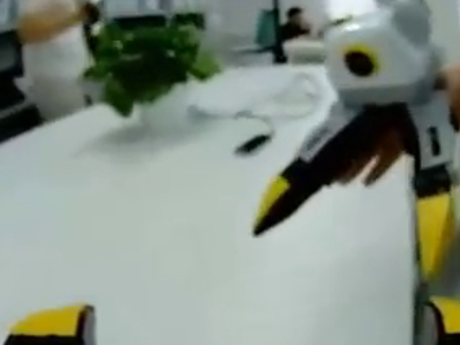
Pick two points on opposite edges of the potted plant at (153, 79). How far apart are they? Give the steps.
Real size ≈ 23.7 cm
Endpoints: (153, 26), (153, 119)
Size in the image = 119 - 26 = 93 px
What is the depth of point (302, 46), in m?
3.47
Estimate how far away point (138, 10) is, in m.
3.07
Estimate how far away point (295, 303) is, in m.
0.33
